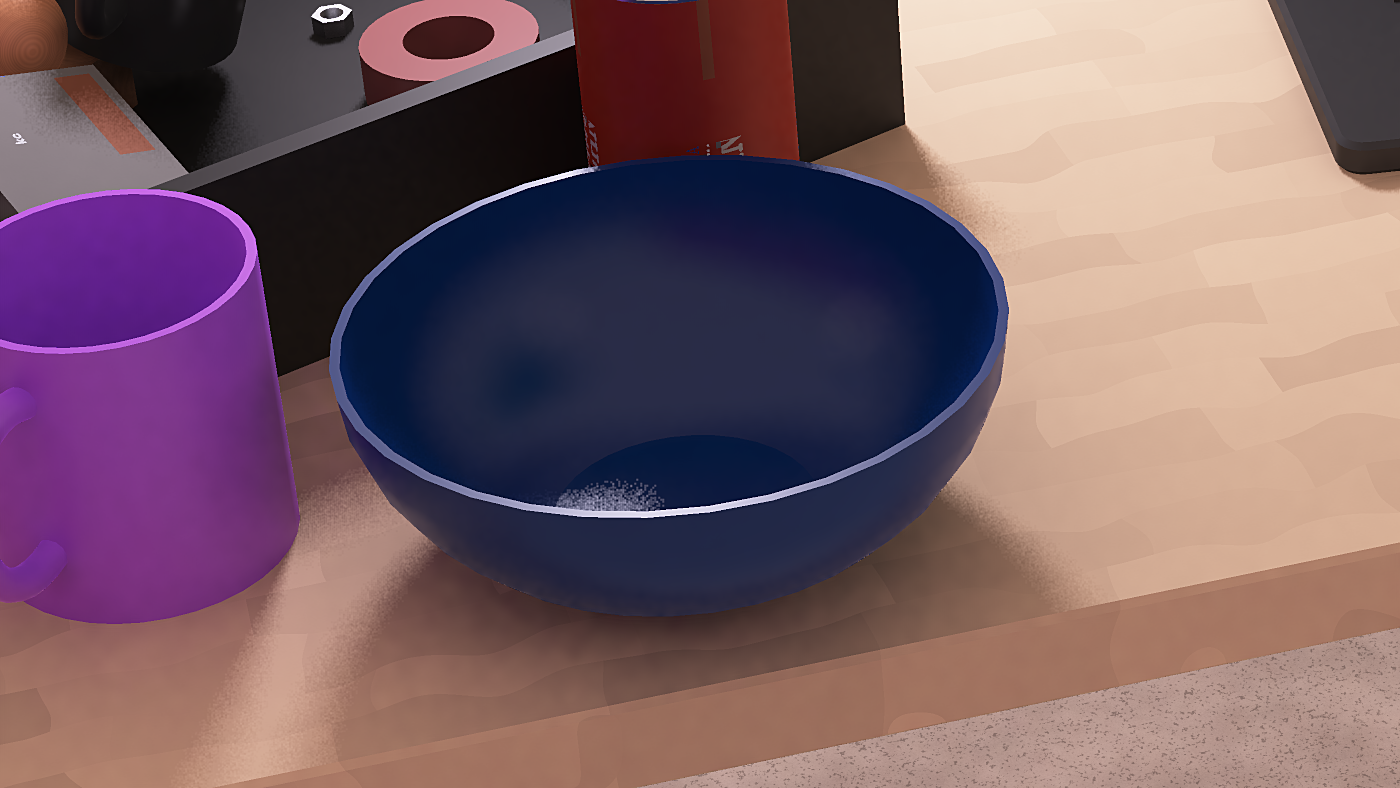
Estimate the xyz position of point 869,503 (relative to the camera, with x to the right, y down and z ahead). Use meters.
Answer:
(0.046, 0.029, 1.118)

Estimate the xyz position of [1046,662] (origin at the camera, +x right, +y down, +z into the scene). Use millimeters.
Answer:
(97, 76, 1167)

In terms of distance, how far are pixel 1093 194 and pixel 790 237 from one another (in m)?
0.14

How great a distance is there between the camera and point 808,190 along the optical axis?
1.25 m

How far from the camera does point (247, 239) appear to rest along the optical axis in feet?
3.90

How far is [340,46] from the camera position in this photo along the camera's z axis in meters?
1.48

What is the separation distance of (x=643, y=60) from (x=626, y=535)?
0.20 m

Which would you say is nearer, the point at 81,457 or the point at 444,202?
the point at 81,457

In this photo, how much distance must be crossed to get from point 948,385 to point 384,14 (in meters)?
0.37

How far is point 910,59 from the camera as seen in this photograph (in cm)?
144.2

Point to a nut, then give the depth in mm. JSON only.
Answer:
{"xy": [332, 21], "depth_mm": 1480}

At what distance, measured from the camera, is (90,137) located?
1345 millimetres

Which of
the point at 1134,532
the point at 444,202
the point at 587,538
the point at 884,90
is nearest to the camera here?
the point at 587,538

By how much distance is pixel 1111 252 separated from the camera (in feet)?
4.34

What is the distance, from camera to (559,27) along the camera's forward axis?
1477 millimetres

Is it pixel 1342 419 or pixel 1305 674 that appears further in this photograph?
pixel 1305 674

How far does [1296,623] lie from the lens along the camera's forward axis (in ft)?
3.87

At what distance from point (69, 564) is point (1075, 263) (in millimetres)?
340
